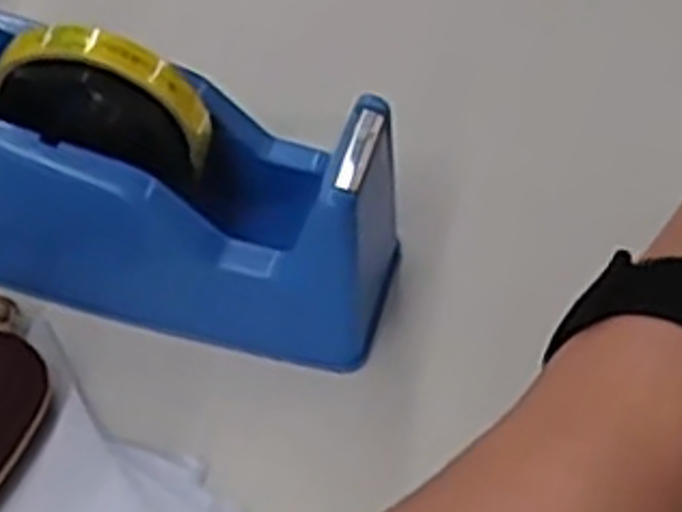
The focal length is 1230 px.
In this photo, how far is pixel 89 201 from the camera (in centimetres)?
45.1

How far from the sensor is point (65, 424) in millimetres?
456

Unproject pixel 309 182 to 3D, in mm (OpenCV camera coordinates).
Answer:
(-13, -30, 489)

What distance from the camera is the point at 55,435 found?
45.2 cm

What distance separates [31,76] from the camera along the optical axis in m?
0.442

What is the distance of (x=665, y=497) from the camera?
0.262m

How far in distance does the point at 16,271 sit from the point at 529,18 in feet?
0.952

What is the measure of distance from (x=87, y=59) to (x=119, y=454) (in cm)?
14.4

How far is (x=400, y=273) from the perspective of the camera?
531mm

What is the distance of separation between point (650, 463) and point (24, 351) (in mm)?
267

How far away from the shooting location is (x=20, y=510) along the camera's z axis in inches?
17.12

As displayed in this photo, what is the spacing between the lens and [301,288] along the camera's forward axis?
461 millimetres

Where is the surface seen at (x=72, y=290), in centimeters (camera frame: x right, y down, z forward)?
(-10.8, 1.3, 49.5)

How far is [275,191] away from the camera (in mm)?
491

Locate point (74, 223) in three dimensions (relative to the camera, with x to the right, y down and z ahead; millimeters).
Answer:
(-100, -13, 462)

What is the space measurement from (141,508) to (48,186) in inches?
4.76

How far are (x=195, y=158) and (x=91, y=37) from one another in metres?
0.063

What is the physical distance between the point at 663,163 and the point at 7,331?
1.084 feet
